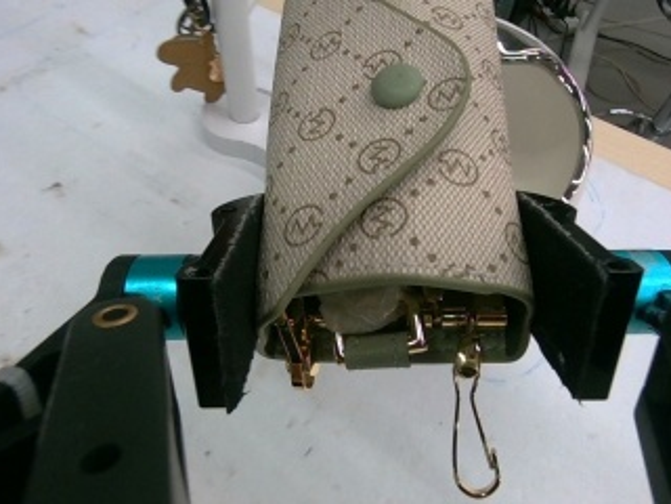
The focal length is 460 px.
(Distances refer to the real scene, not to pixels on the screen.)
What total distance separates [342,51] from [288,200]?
34 mm

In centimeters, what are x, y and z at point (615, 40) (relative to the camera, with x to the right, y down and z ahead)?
(99.4, -74.9, 157.0)

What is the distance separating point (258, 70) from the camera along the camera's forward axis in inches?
14.28

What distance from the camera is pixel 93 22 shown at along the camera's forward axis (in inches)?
15.45

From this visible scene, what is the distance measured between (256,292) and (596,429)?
0.20m

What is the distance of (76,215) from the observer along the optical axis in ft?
0.90

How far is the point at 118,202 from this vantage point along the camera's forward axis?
28.1 centimetres

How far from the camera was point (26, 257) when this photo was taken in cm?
25.7

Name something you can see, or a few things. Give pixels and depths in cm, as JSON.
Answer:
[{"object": "beige monogram key case", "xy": [391, 166], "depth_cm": 8.2}]

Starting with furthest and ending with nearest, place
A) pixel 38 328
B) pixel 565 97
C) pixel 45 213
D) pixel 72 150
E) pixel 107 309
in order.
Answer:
pixel 72 150 → pixel 45 213 → pixel 38 328 → pixel 565 97 → pixel 107 309

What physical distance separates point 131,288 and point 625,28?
81.37 inches

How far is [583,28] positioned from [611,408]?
5.463 ft

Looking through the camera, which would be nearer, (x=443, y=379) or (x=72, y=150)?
(x=443, y=379)

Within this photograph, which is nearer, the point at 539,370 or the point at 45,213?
the point at 539,370

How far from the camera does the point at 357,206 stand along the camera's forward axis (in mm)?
81

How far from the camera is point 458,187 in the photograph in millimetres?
81

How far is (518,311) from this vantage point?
3.52 inches

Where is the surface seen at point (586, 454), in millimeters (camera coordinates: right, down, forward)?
(117, 94, 207)
